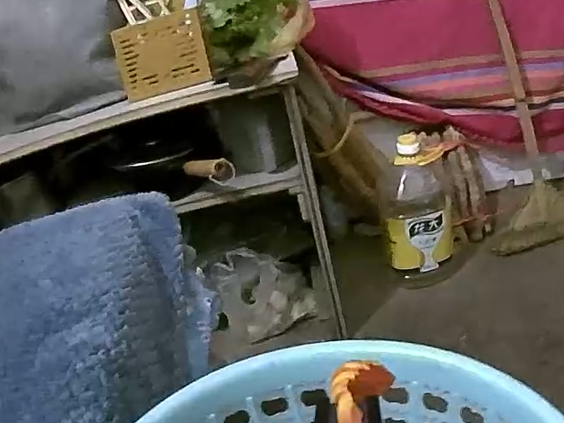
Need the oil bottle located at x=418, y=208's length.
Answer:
33.2 cm
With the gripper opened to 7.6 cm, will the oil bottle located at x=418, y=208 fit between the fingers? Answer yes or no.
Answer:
No
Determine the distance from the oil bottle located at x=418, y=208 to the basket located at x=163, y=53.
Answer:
61.6 cm
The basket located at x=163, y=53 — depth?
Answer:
75.9 cm
